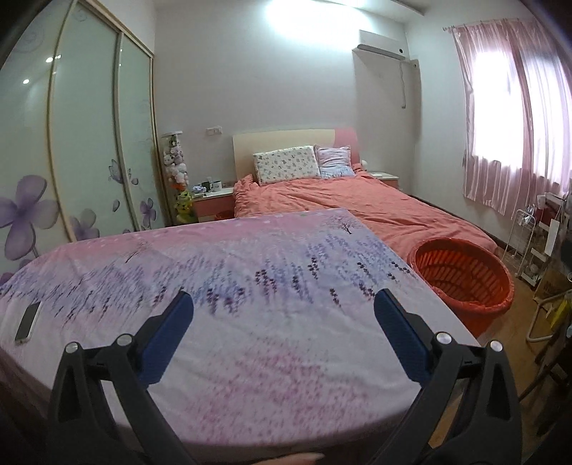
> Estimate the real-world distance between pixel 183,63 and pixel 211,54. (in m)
0.33
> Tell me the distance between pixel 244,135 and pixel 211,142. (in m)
0.37
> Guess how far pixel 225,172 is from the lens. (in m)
2.28
